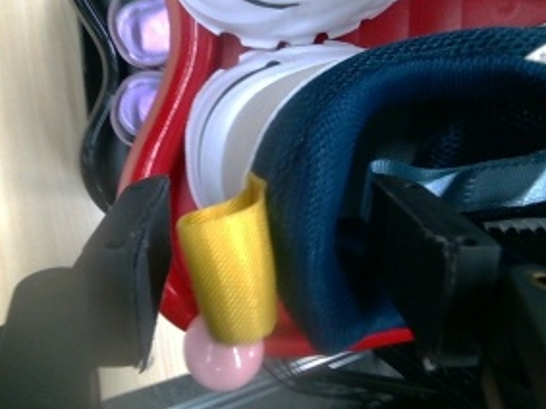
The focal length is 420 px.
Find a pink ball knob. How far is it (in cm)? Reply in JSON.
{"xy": [222, 365], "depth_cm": 15.0}
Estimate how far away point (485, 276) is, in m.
0.07
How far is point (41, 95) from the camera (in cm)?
42.6
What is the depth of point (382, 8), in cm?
15.3
